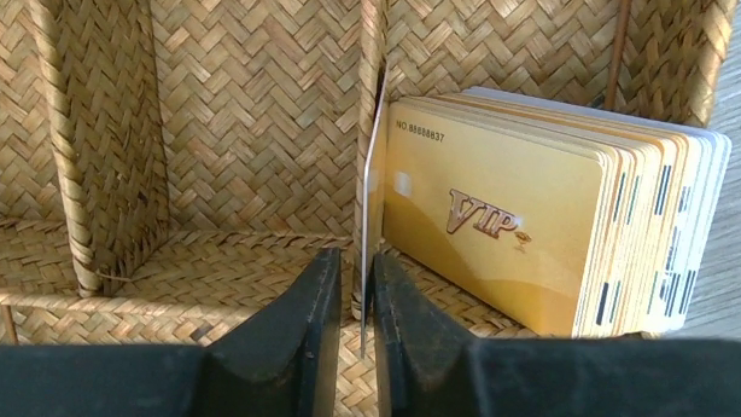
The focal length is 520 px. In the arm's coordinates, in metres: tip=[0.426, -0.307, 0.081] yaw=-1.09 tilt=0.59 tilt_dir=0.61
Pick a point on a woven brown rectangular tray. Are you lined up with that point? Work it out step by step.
Woven brown rectangular tray: pixel (120, 57)
Where the gripper would land: (364, 211)
Error right in the image ≈ -0.076 m
Error up in the image ≈ 0.055 m
Image right, in the arm's axes = (cos(yaw), sin(yaw)) = (cos(-1.09), sin(-1.09)) = (0.462, -0.887)
Image up, in the arm's axes = (-sin(yaw), cos(yaw)) = (0.887, 0.462)
Move = error right × image right + error up × image up = -0.076 × (0.462, -0.887) + 0.055 × (0.887, 0.462) = (0.014, 0.093) m
New position = tip + move = (0.426, -0.307) + (0.014, 0.093) = (0.440, -0.214) m
Length of the move = √(0.014² + 0.093²) = 0.094 m
Lined up (within 0.02 m)? 0.094 ≥ 0.02, so no
